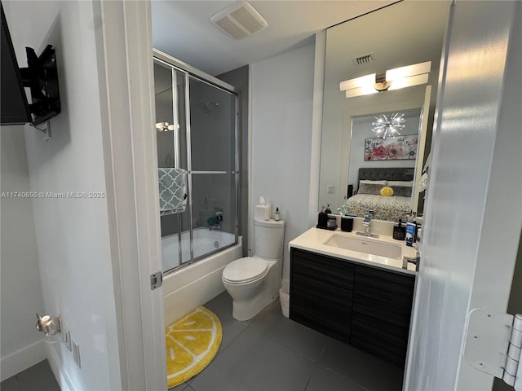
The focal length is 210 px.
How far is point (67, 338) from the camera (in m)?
1.117
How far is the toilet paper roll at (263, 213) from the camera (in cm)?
224.4
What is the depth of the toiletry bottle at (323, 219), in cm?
184.7
